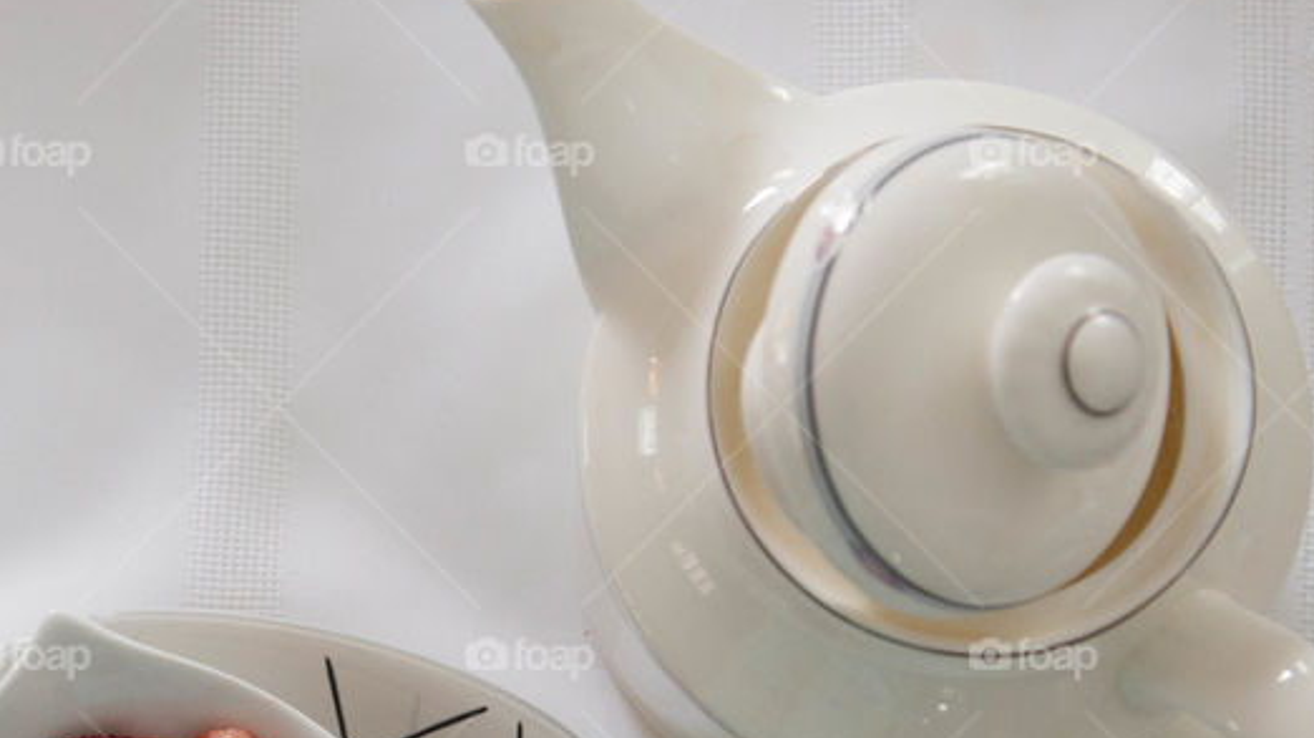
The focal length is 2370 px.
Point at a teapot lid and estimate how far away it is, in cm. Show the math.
Pixel: (962, 366)
Edges: (952, 134), (977, 608)
Span in pixels = sqrt((977 - 952)^2 + (608 - 134)^2) = 475 px
Physical span: about 7.3 cm
Depth = focal length * physical span / span in pixels = 2370 * 7.3 / 475 = 36.4 cm
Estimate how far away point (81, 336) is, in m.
0.520
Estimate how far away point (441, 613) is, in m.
0.520
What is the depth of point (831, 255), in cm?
37.2
